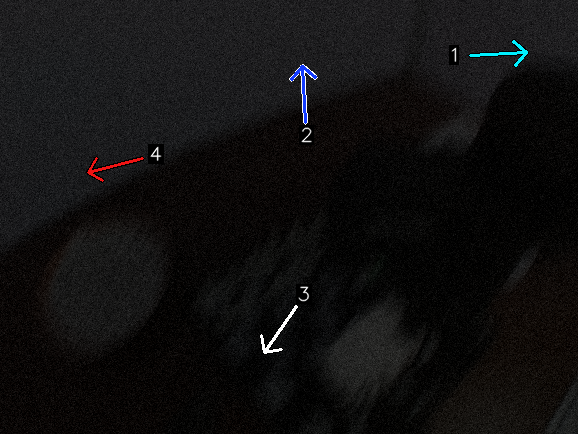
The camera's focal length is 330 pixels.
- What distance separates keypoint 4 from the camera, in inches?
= 20.5
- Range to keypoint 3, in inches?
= 12.9
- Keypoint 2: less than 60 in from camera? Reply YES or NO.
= YES
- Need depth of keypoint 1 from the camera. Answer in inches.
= 21.5
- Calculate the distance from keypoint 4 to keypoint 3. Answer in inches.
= 17.8
